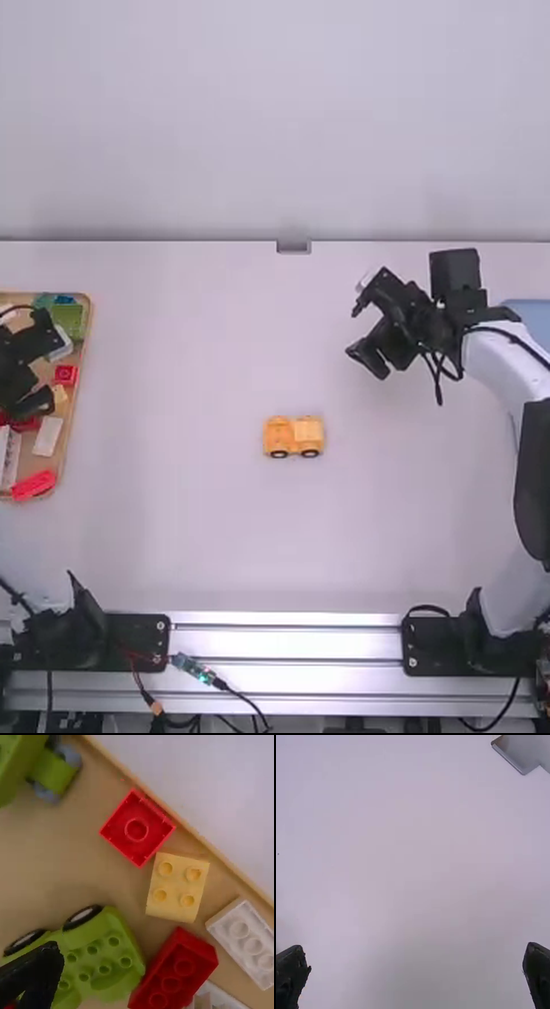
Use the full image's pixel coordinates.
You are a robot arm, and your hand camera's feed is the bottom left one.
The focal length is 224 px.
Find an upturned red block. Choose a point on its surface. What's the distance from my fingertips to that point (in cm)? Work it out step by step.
Where the fingertips would meet: pixel (168, 954), depth: about 9.5 cm
Upturned red block: pixel (137, 829), depth: about 12.5 cm
Ahead = object depth - fingertip depth = 12.5 - 9.5 = 3.0 cm
Right of the fingertips: about -1.7 cm
Down from the fingertips: about -6.0 cm
Total distance = sqrt(ahead^2 + right^2 + down^2) = sqrt(3.0^2 + (-1.7)^2 + (-6.0)^2) = 6.9 cm
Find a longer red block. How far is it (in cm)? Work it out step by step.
Pixel: (177, 970)
Opposite edges: (151, 963), (195, 994)
Size in the image = sqrt((195 - 151)^2 + (994 - 963)^2) = 54 px
Actual size: about 3.6 cm
Depth = focal length * actual size / size in the image = 224 * 3.6 / 54 = 14.9 cm
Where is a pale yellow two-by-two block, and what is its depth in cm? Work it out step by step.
Pixel: (177, 887)
Opposite edges: (150, 883), (202, 893)
Size in the image = sqrt((202 - 150)^2 + (893 - 883)^2) = 53 px
Actual size: about 3.2 cm
Depth = focal length * actual size / size in the image = 224 * 3.2 / 53 = 13.5 cm
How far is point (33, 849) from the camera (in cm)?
15.4
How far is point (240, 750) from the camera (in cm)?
13.4
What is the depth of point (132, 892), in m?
0.158
